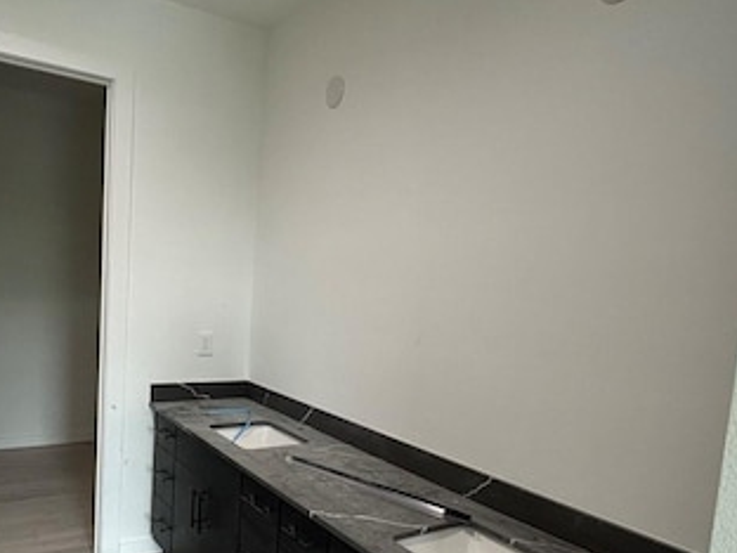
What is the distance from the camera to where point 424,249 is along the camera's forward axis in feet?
7.60

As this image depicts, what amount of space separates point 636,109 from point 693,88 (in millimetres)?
141

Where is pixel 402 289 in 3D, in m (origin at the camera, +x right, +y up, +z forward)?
(0.13, -0.07, 2.40)

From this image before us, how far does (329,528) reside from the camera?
172 centimetres

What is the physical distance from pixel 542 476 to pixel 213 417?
5.38ft

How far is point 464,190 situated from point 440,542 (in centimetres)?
115

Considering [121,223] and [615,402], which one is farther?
[121,223]

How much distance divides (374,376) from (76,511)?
231cm

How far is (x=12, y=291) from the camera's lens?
15.8 ft

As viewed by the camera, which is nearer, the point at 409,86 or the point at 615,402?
the point at 615,402

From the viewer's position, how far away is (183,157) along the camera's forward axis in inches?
125

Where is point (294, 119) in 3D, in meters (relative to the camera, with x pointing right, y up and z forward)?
(-0.37, 0.74, 3.16)

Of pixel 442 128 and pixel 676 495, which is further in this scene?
pixel 442 128

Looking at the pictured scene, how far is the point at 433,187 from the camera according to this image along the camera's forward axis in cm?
230

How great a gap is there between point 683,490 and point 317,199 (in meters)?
1.96

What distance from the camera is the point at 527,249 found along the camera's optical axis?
194 centimetres

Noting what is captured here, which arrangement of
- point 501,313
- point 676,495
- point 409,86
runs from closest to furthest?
1. point 676,495
2. point 501,313
3. point 409,86

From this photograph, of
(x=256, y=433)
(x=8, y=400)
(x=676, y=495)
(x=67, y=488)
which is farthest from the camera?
(x=8, y=400)

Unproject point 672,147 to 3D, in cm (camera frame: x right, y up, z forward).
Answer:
(75, 30, 162)

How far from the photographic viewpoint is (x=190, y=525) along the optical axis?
2.62 m

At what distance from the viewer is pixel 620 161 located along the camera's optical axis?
1.73 m

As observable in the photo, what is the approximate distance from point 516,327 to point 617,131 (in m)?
0.61

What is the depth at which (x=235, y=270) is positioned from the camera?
338cm
